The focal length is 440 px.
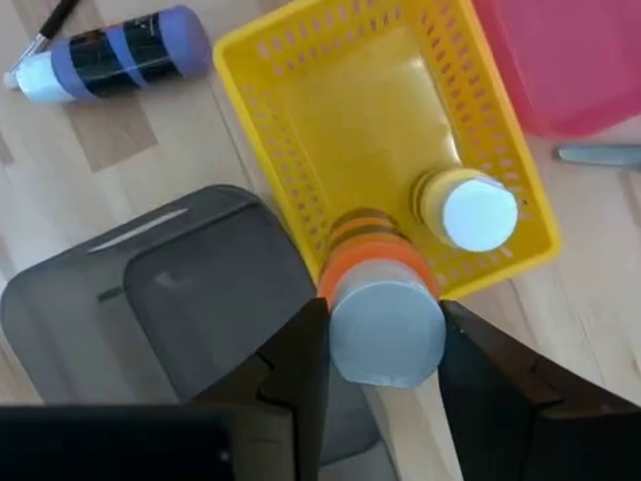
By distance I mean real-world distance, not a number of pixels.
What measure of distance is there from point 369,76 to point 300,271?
4.78 inches

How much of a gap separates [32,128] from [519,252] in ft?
0.954

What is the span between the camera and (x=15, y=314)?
29.7 centimetres

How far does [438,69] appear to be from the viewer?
0.782 feet

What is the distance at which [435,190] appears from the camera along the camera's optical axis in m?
0.171

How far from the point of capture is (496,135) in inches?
8.08

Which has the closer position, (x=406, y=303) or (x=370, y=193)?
(x=406, y=303)

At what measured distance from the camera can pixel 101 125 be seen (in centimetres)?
27.2

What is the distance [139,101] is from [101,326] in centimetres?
14.5

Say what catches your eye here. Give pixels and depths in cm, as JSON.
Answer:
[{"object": "grey tray", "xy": [112, 290], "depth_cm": 28.6}, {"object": "yellow tray", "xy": [303, 92], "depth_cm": 25.3}, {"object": "purple paint bottle", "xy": [112, 55], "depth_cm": 23.3}, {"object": "yellow paint bottle", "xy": [467, 212], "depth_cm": 15.5}, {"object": "red paint bottle", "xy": [379, 315], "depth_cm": 9.5}]

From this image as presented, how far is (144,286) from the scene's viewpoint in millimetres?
283

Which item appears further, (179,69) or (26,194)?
(26,194)

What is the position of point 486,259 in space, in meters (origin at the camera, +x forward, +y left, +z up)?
(0.214, -0.083, -0.009)

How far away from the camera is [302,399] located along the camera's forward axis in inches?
2.56

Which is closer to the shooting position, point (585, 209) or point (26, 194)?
point (585, 209)

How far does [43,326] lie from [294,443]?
0.297 m

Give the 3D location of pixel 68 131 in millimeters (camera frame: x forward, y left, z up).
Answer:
(275, 154, 67)

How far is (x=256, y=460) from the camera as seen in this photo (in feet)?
0.146
